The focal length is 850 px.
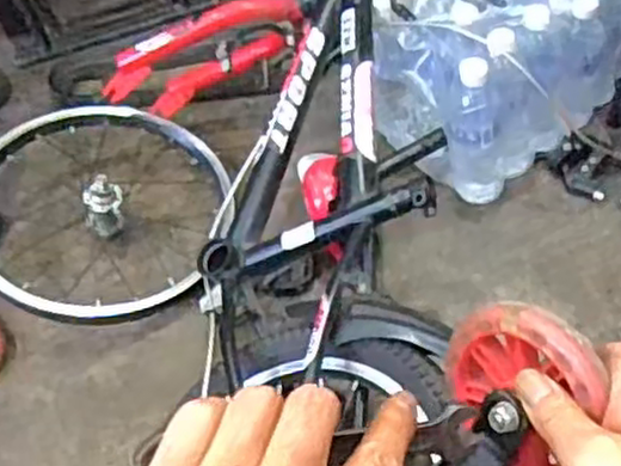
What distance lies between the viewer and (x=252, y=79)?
3.911 ft

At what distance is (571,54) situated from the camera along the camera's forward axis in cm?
102.4

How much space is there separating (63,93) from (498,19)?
67.4cm

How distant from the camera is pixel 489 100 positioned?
985mm

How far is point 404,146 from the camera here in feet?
3.757

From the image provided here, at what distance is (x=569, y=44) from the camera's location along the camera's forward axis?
101.7 cm

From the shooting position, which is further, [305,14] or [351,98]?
[305,14]

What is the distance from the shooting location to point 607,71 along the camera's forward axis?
1.128 m

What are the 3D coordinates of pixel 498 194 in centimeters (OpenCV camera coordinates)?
(25.2, -5.2, 110.7)

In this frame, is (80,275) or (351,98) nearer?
(351,98)

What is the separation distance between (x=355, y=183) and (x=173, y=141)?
351 millimetres

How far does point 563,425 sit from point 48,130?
99.2cm

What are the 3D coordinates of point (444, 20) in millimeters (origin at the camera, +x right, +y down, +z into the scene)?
(168, -265, 1037)

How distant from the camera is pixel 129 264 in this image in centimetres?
113.6

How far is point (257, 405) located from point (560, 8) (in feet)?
2.665

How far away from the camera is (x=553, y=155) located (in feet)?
3.652

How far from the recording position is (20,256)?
1.132 m

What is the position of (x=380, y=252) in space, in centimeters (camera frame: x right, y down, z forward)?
(9.3, 2.5, 110.0)

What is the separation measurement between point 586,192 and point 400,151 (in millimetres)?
254

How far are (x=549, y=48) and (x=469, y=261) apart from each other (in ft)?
0.936
